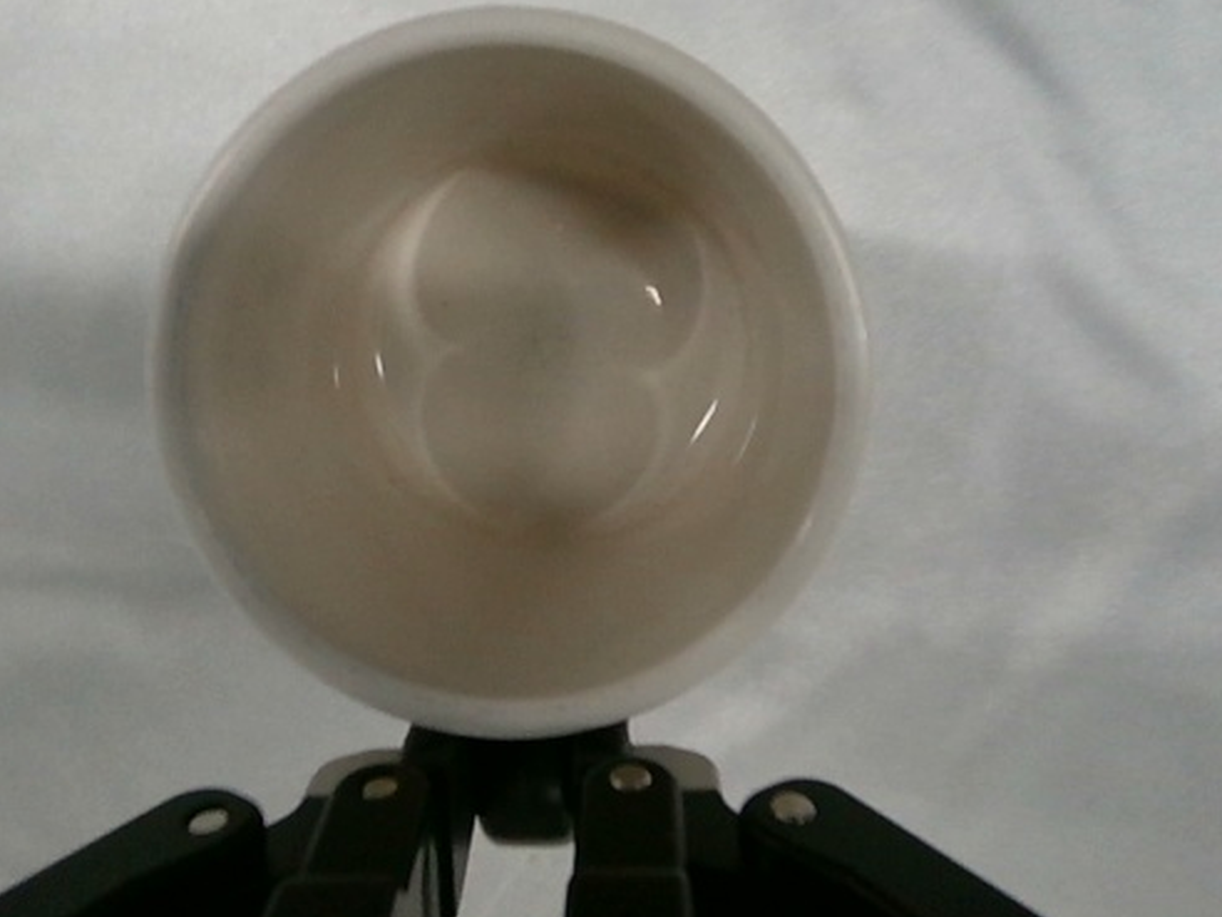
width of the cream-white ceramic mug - 0.107 meters
